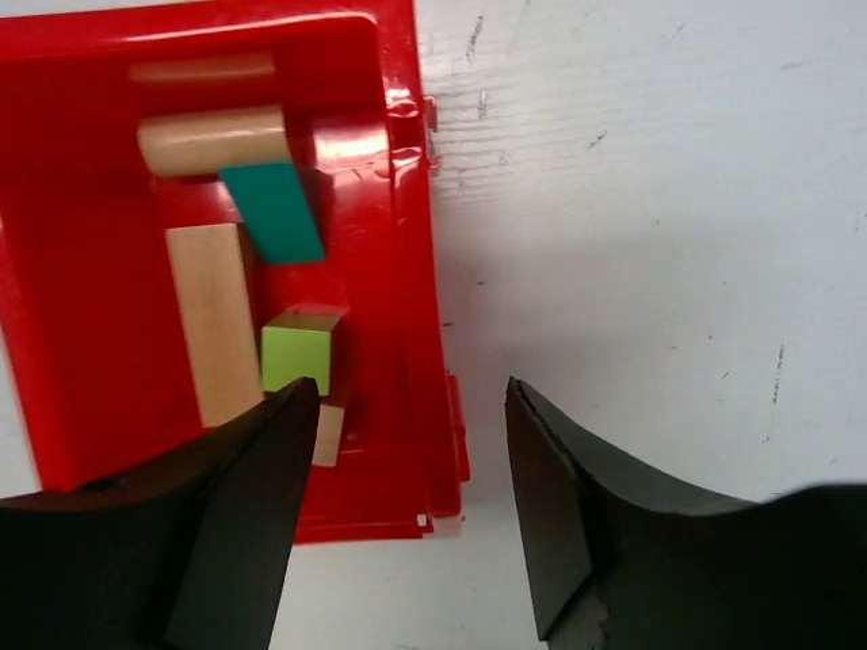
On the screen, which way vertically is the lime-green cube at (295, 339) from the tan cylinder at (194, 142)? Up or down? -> down
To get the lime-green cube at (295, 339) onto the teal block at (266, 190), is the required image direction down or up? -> up
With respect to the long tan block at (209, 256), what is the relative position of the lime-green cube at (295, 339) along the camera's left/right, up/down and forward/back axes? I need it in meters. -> right 0.029, down 0.029, forward 0.008
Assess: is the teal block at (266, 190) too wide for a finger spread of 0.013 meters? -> yes
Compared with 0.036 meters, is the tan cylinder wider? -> no
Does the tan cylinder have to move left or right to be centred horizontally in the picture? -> right
